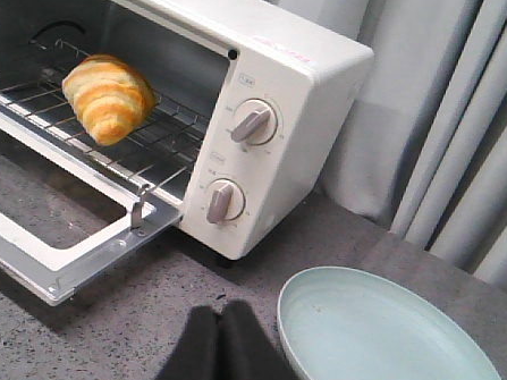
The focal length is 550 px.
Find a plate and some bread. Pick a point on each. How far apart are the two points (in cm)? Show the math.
Plate: pixel (394, 368), depth ≈ 46.8 cm
Bread: pixel (111, 99), depth ≈ 49.0 cm
Difference in the image plane ≈ 33.3 cm
Depth difference = 49.0 − 46.8 = 2.2 cm
Straight-line distance = √(difference in the image plane² + depth difference²) = √(33.3² + 2.2²) = 33.4 cm
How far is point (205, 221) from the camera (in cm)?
48.3
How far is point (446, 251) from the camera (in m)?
0.688
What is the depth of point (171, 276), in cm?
48.4
